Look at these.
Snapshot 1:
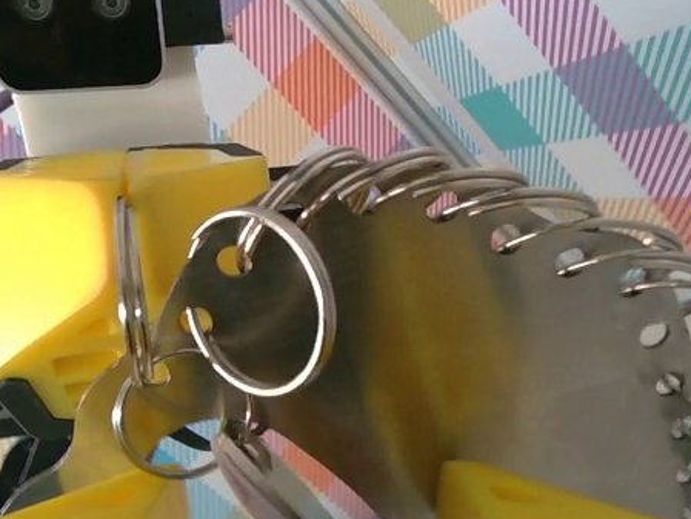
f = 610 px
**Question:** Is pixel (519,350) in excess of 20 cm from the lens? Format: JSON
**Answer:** {"answer": false}

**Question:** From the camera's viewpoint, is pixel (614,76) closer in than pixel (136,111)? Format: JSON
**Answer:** {"answer": false}

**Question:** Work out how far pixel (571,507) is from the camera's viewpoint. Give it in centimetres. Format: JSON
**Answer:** {"answer_cm": 7.5}

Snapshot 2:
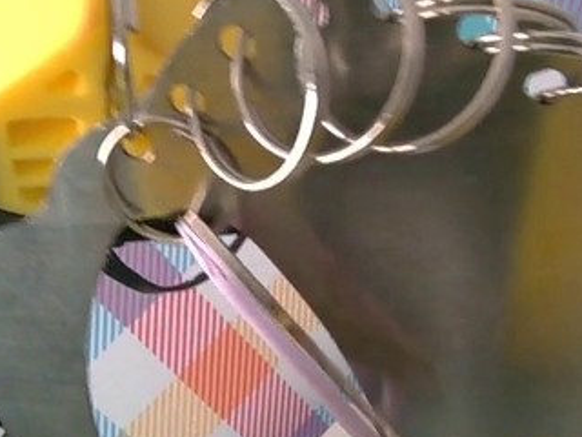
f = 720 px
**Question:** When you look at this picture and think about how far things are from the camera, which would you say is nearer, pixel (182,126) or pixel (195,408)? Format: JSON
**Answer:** {"answer": "pixel (182,126)"}

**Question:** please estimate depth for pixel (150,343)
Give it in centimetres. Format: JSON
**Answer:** {"answer_cm": 82.5}

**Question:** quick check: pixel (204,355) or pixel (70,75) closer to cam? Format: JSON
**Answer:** {"answer": "pixel (70,75)"}

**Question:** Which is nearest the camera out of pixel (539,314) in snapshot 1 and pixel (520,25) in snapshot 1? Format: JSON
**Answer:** {"answer": "pixel (539,314) in snapshot 1"}

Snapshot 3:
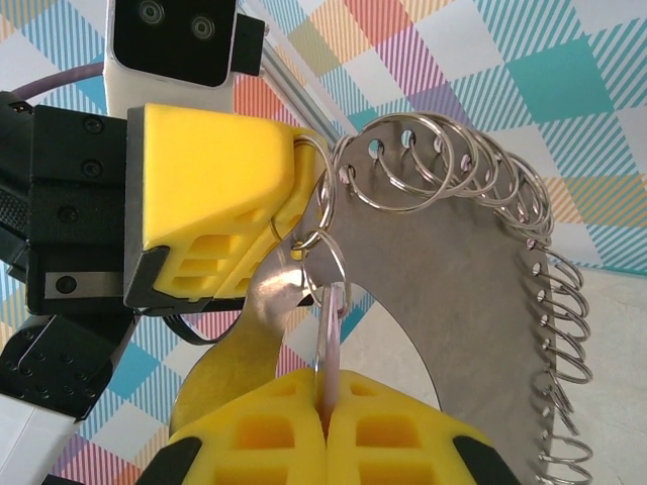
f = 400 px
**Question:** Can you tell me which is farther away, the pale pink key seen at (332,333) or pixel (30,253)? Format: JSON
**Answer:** {"answer": "pixel (30,253)"}

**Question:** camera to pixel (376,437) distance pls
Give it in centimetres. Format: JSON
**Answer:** {"answer_cm": 7.2}

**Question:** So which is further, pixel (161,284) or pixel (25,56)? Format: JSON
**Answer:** {"answer": "pixel (25,56)"}

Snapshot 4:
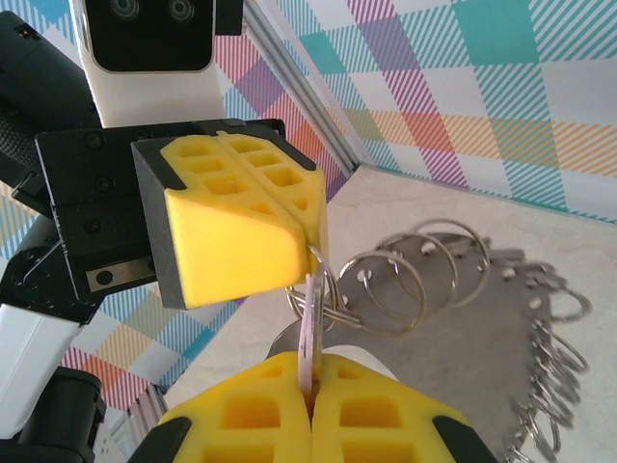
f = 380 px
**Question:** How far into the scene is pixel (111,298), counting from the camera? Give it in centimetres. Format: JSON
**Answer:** {"answer_cm": 76.9}

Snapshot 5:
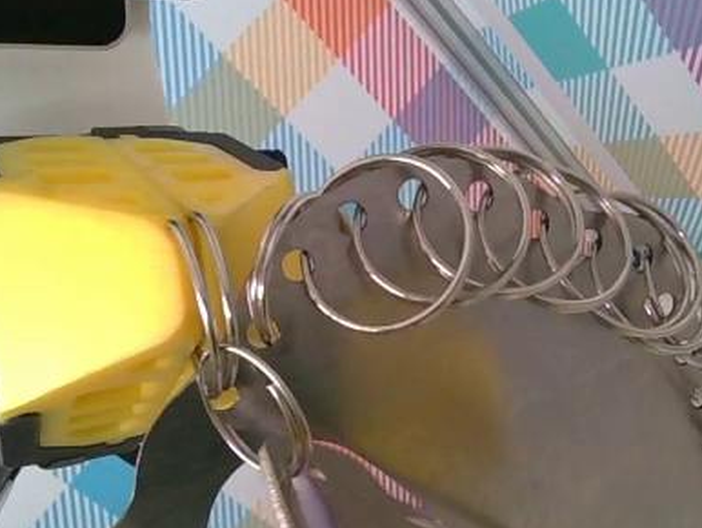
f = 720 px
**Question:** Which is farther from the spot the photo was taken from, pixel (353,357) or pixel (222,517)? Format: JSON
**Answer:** {"answer": "pixel (222,517)"}

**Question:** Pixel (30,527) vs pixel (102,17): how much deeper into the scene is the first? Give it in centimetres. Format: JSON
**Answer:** {"answer_cm": 56.6}

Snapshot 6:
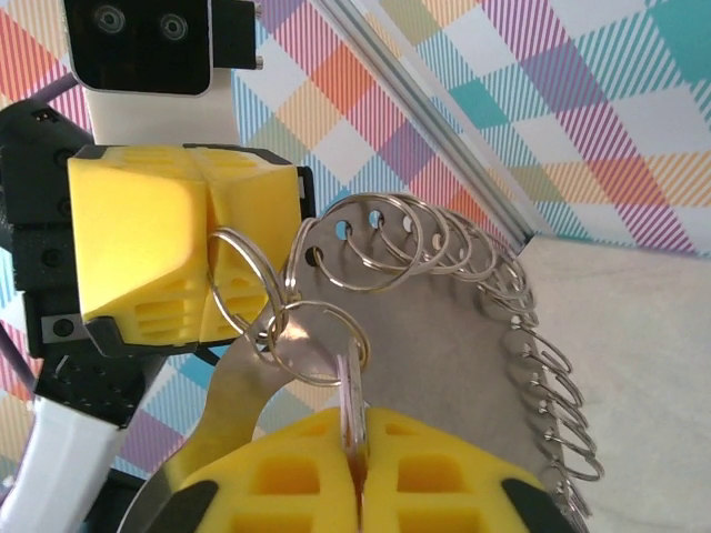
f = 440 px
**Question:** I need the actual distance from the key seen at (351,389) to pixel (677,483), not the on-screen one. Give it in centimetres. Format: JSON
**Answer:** {"answer_cm": 51.3}

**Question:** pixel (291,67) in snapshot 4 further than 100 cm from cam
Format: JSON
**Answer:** {"answer": false}

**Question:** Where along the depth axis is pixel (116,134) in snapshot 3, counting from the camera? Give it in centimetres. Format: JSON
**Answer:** {"answer_cm": 13.4}

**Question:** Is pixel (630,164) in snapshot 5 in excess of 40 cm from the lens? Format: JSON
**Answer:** {"answer": true}

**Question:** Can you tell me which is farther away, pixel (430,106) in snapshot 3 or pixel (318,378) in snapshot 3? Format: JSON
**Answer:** {"answer": "pixel (430,106) in snapshot 3"}

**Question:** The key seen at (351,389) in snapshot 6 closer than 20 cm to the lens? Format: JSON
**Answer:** {"answer": true}

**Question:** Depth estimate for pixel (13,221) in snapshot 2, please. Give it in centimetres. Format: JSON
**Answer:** {"answer_cm": 12.8}

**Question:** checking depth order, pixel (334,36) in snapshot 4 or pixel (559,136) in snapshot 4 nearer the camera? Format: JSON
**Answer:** {"answer": "pixel (559,136) in snapshot 4"}

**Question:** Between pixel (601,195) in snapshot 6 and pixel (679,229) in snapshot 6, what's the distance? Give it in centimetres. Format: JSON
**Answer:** {"answer_cm": 11.1}

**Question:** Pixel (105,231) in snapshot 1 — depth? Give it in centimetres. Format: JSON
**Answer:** {"answer_cm": 7.5}

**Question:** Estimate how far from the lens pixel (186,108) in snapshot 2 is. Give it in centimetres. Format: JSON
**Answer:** {"answer_cm": 9.8}

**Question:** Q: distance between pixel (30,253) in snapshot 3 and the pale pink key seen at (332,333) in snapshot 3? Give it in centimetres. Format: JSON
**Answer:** {"answer_cm": 10.7}

